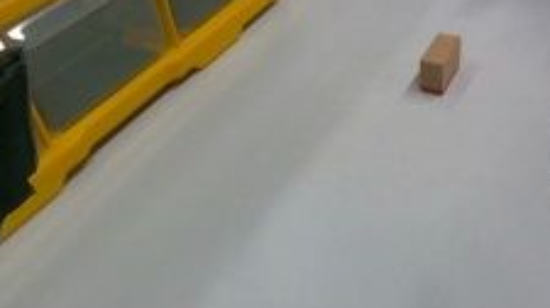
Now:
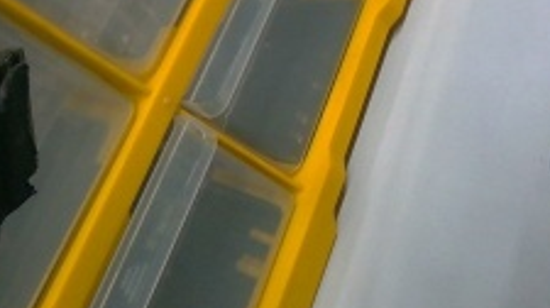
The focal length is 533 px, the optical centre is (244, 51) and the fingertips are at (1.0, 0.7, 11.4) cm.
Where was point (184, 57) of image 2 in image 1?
[17, 4]
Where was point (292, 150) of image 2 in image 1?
[59, 120]
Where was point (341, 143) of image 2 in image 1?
[95, 133]
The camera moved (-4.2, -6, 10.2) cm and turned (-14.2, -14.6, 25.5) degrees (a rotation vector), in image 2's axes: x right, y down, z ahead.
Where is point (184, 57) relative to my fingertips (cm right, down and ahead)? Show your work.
Match in image 1: (17, 4)
Lens distortion: small
With the camera's turn undone = (17, 4) rotated by (14.2, 14.6, -25.5) degrees = (130, -51)
Shift in y = -51 − 57 = -108 px
Pixels from centre = -51 − 51 = -102 px
Depth = (focal length × move down − pixels from centre × move ahead) ÷ shift = (533 × (-6) − (-102) × 10.2) ÷ (-108) = (-3198 − (-1040.4)) ÷ (-108) = -2157.6 ÷ (-108) = 20.0 cm
Right of the camera = (x − centre x) × depth ÷ focal length = (184 − 244) × 20.0 ÷ 533 = -2.3 cm
Down from the camera = (y − centre y) × depth ÷ focal length = (57 − 51) × 20.0 ÷ 533 = 0.2 cm
Offset = (right, down, depth) − fingertips = (-2.3, 0.2, 20.0) − (1.0, 0.7, 11.4) = (-3.3, -0.5, 8.6) cm
Between the fingers? no
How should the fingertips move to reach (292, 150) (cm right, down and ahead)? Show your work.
Match in image 1: (59, 120)
Lens distortion: small
With the camera's turn undone = (59, 120) rotated by (14.2, 14.6, -25.5) degrees = (216, 30)
Shift in y = 30 − 150 = -120 px
Pixels from centre = 30 − 51 = -21 px
Depth = (focal length × move down − pixels from centre × move ahead) ÷ shift = (533 × (-6) − (-21) × 10.2) ÷ (-120) = (-3198 − (-214.2)) ÷ (-120) = -2983.8 ÷ (-120) = 24.9 cm
Right of the camera = (x − centre x) × depth ÷ focal length = (292 − 244) × 24.9 ÷ 533 = 2.2 cm
Down from the camera = (y − centre y) × depth ÷ focal length = (150 − 51) × 24.9 ÷ 533 = 4.6 cm
Offset = (right, down, depth) − fingertips = (2.2, 4.6, 24.9) − (1.0, 0.7, 11.4) = (1.2, 3.9, 13.5) cm
Between the fingers? no
